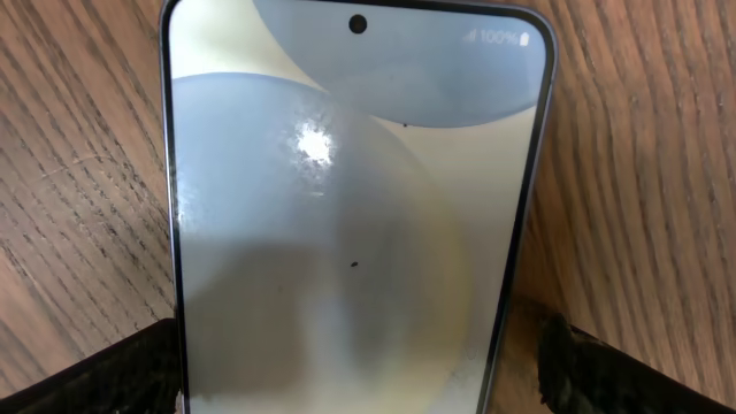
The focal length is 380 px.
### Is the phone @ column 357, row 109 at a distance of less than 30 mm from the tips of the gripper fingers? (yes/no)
no

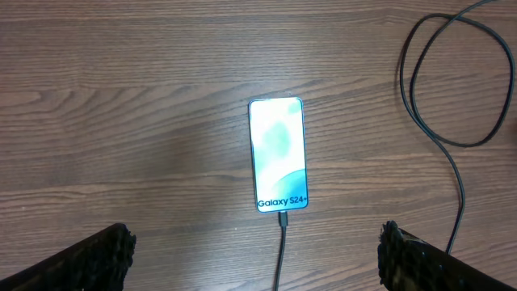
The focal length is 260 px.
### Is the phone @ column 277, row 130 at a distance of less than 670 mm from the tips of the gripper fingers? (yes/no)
yes

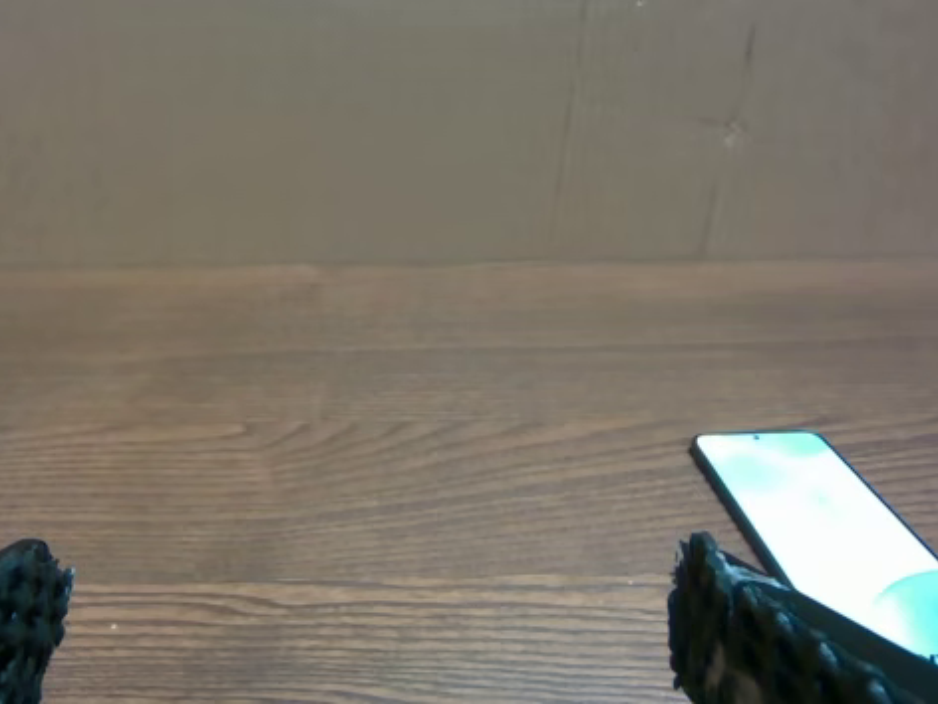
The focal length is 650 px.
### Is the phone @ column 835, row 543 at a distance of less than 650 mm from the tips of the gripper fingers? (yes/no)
yes

